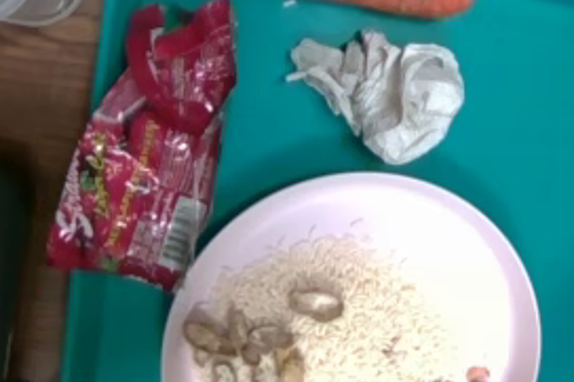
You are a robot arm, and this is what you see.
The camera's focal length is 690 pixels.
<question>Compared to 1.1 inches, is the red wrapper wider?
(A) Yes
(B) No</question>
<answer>A</answer>
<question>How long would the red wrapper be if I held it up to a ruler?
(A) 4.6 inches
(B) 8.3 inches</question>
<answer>A</answer>
